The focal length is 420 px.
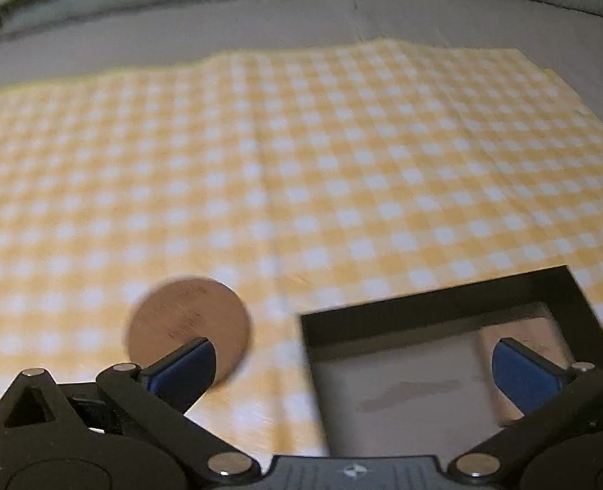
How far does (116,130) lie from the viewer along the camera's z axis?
0.47 meters

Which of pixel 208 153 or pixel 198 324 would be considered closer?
pixel 198 324

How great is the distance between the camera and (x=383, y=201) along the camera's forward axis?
392 millimetres

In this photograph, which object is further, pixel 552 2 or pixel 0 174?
pixel 552 2

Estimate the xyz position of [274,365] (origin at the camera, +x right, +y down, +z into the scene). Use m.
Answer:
(-0.021, 0.086, 0.291)

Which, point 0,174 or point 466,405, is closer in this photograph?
point 466,405

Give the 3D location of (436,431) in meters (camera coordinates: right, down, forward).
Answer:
(0.088, 0.127, 0.253)

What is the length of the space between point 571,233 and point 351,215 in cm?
22.9

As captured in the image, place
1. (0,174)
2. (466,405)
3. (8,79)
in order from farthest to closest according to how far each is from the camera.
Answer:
(8,79) → (0,174) → (466,405)

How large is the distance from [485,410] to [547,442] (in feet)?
0.76

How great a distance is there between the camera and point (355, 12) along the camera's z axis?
2.302ft

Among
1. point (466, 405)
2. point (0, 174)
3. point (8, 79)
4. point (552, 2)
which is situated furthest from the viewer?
point (552, 2)

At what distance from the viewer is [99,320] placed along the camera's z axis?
31.1cm

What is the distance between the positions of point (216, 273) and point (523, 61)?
2.037ft

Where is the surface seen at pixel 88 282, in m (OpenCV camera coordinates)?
(-0.188, 0.033, 0.334)

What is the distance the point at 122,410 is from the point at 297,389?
8.36 inches

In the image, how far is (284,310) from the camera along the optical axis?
0.32 metres

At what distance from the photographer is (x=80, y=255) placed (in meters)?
0.35

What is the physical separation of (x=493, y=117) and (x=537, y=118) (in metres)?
0.07

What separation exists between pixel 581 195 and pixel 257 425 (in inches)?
16.38

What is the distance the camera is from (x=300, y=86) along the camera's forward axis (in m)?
0.52

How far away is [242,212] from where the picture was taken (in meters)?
0.39

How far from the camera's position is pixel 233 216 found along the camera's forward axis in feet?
1.26
